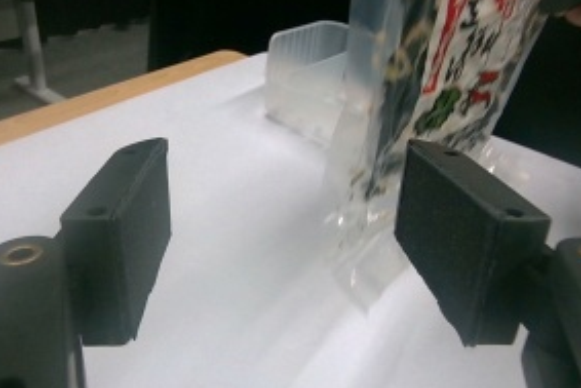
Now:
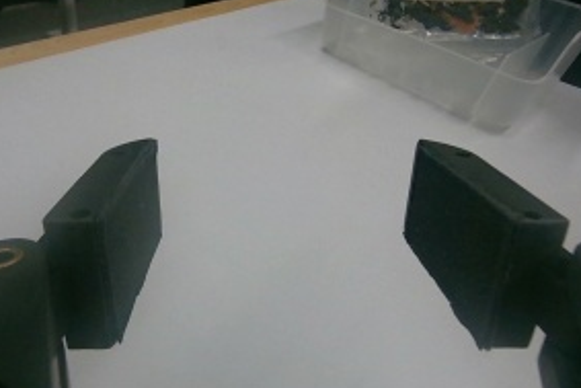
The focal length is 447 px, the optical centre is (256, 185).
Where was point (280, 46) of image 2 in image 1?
[227, 114]
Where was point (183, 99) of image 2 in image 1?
hidden
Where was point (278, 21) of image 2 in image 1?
[227, 87]
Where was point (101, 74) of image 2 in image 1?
[56, 159]
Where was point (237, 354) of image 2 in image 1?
out of view
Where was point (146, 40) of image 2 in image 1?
[100, 117]
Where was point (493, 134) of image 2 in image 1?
hidden
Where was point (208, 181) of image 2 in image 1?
hidden
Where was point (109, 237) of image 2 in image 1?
on the gripper
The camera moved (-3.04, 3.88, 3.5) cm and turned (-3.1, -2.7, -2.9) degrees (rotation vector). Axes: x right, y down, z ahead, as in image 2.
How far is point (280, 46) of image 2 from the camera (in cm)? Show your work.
Same point in image 1: (227, 114)
Lens distortion: small
Corrected for the turn = (227, 114) rotated by (3.1, 2.7, 2.9) degrees = (252, 88)
Disparity in y = 88 - 46 = 42 px
Pixels from centre = 88 - 185 = -97 px
Depth = (focal length * move down - pixels from centre * move ahead) / disparity = (447 * 3.88 - (-97) * 3.5) / 42 = (1734.36 - (-339.5)) / 42 = 2073.86 / 42 = 49.4 cm
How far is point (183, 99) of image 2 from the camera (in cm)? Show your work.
Same point in image 1: hidden, so can't triangulate
Depth by eye ~ 36.7 cm
